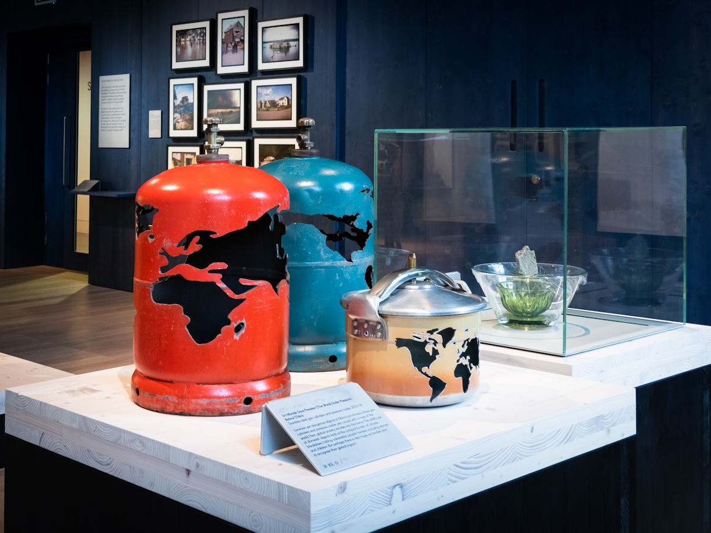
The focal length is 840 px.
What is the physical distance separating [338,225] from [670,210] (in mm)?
995

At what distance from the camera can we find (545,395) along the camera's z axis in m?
1.49

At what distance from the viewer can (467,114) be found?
5.36m

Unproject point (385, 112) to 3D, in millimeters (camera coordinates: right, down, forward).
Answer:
(213, -1099, 5986)

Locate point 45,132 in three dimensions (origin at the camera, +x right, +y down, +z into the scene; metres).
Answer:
(-3.39, -1.46, 9.21)

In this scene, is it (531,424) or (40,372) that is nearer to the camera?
(531,424)

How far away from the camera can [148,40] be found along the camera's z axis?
7766 millimetres

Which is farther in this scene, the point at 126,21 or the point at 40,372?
the point at 126,21

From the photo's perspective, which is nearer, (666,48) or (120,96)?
(666,48)

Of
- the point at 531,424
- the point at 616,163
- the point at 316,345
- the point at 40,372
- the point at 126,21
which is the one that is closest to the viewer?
the point at 531,424

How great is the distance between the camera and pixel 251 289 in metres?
1.33

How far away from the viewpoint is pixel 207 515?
1148mm

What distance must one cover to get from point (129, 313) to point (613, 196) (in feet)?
16.0

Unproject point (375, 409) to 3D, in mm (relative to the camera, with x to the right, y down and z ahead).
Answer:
(29, 208, 1221)

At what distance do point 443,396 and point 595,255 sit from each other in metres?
0.86

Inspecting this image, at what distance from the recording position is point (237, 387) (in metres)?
1.34

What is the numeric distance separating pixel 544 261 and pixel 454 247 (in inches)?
9.3

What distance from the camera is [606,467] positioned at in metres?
1.48

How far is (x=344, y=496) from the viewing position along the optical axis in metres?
1.04

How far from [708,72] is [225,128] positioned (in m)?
4.10

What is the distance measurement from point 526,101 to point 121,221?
4168mm

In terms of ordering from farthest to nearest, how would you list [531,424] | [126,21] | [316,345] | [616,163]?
[126,21], [616,163], [316,345], [531,424]

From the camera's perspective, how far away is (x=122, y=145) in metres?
7.95
